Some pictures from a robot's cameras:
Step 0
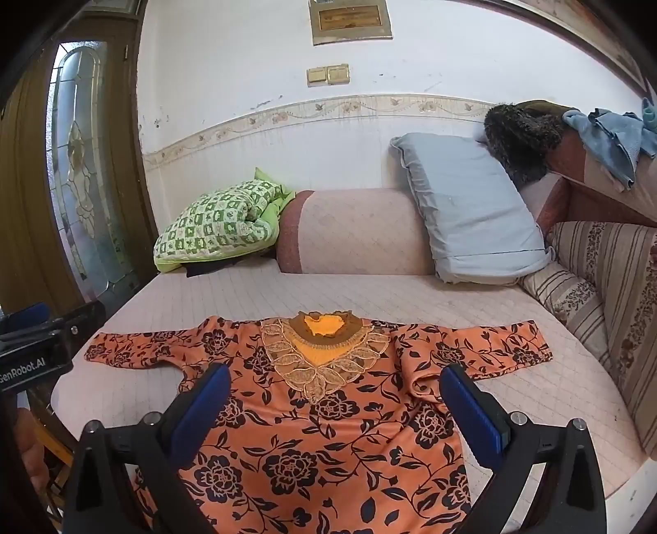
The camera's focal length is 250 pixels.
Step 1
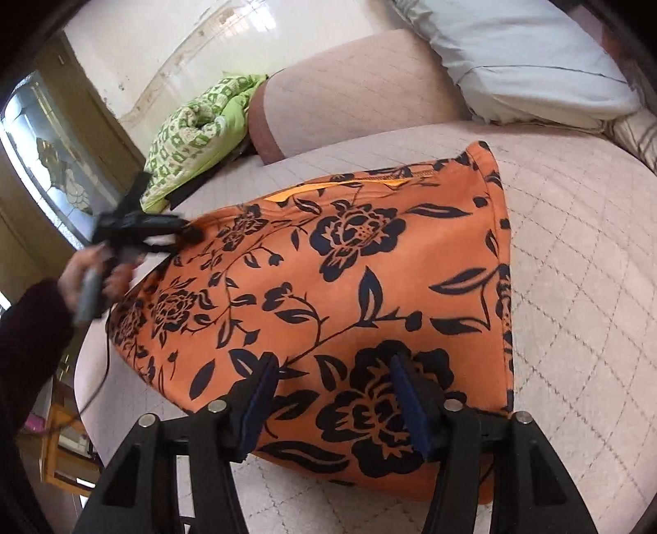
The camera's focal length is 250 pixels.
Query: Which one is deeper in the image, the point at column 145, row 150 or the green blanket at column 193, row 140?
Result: the point at column 145, row 150
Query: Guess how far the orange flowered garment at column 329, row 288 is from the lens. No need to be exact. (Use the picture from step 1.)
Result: 154 millimetres
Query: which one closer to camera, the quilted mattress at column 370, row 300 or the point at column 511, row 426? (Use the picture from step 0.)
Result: the point at column 511, row 426
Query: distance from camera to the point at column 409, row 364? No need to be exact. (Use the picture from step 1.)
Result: 99 millimetres
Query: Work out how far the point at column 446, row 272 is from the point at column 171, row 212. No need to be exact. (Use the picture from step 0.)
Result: 1315 millimetres
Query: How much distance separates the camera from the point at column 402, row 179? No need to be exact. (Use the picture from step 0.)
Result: 844 millimetres
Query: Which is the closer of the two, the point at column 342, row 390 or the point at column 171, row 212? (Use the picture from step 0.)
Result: the point at column 342, row 390
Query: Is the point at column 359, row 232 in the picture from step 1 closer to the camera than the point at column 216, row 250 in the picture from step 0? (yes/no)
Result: yes
